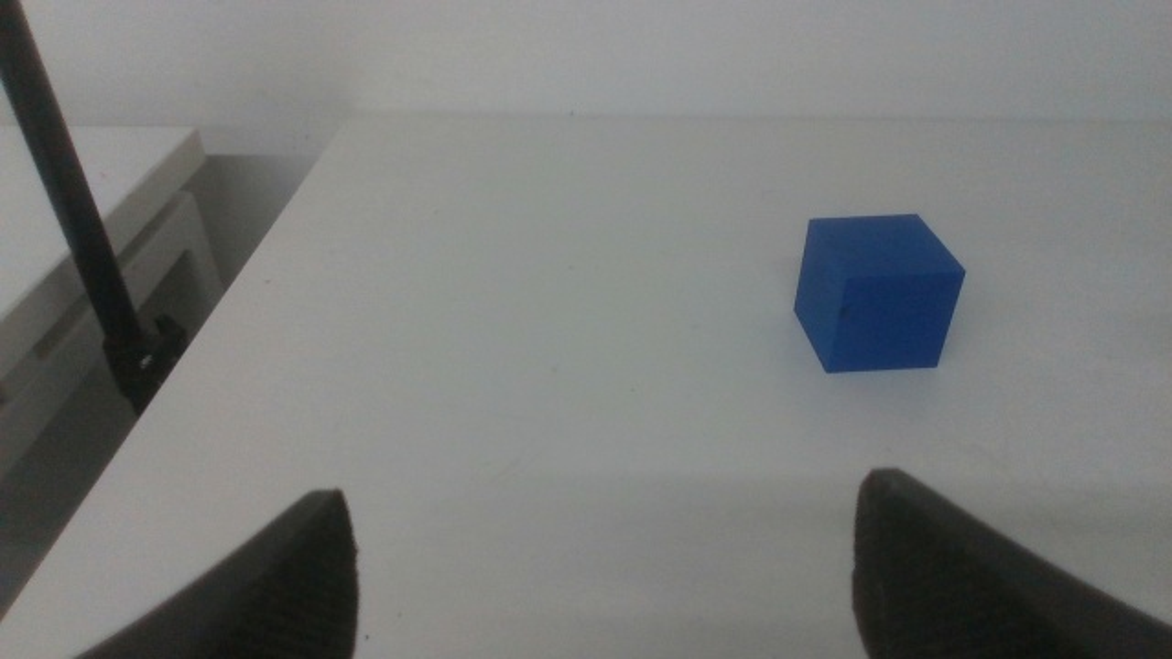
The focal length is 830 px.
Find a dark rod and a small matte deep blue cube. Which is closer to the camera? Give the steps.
Dark rod: at (22, 70), depth ≈ 38.5 cm
Small matte deep blue cube: at (881, 277), depth ≈ 33.6 cm
Compare the depths: 33.6 < 38.5
Closer to the camera: small matte deep blue cube
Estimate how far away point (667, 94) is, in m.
0.609
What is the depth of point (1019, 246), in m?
0.456
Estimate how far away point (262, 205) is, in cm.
68.3
